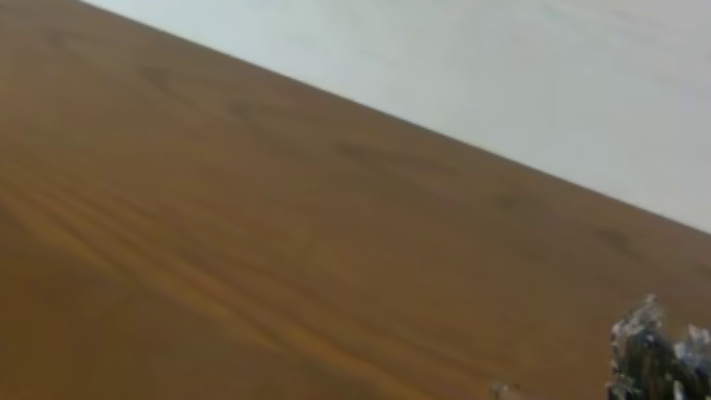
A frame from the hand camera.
how far away is the surface at (574, 395) from the surface at (211, 187)
Tell me briefly.
=> Around 0.261 m, point to point.
In this picture, how far from the camera is the surface at (452, 4)? Tell me briefly.
=> The camera is 0.572 m from the surface at (452, 4).
Which is closer to the camera if you compare the surface at (574, 395) and the surface at (417, 83)? Tell me briefly.
=> The surface at (574, 395) is closest.
how far apart the surface at (466, 10) and the surface at (517, 169)
Tell me briefly.
=> My estimate is 0.152 m.
So how far is the surface at (452, 4) from the surface at (380, 95)? Tell me briefly.
=> It's about 0.110 m.
Range to the surface at (466, 10)? Tell me briefly.
=> I'd estimate 0.571 m.
How far is the surface at (380, 95) from where the picture was taken? Tell me briefly.
=> Approximately 0.629 m.
How far into the scene is the surface at (517, 169), counting from the camera? Tell me briefly.
=> It's 0.606 m away.
